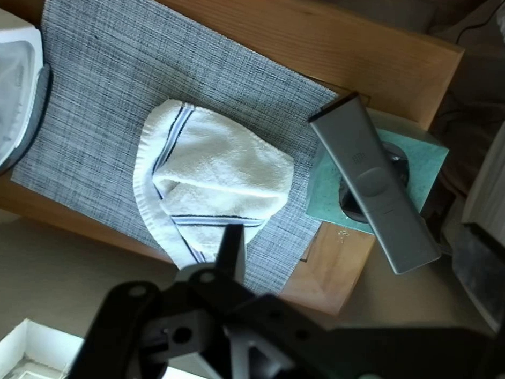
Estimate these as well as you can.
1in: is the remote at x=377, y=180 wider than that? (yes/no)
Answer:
yes
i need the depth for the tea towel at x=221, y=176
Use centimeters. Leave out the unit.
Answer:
54
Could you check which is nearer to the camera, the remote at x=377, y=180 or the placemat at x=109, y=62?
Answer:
remote
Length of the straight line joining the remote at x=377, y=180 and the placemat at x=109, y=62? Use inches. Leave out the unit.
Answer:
15
